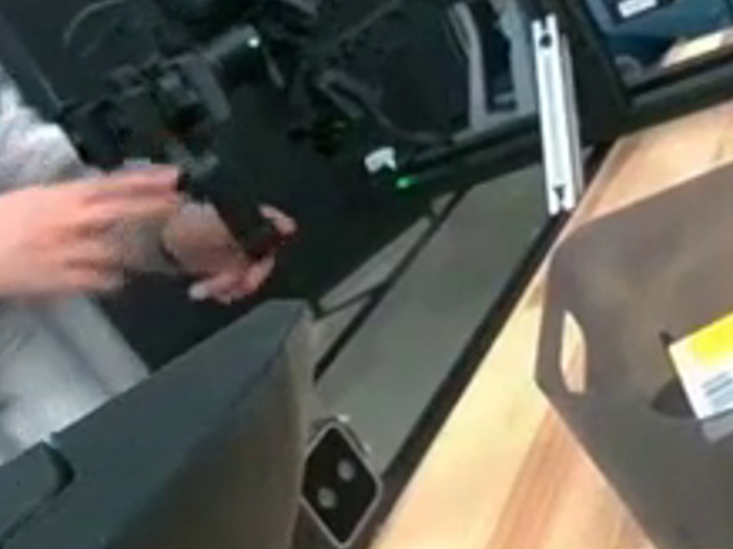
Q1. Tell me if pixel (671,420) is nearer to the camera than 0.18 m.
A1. No.

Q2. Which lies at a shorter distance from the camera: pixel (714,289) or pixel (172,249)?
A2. Pixel (714,289).

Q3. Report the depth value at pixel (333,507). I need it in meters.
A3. 0.485 m.

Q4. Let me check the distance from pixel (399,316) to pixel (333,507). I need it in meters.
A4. 0.210 m.

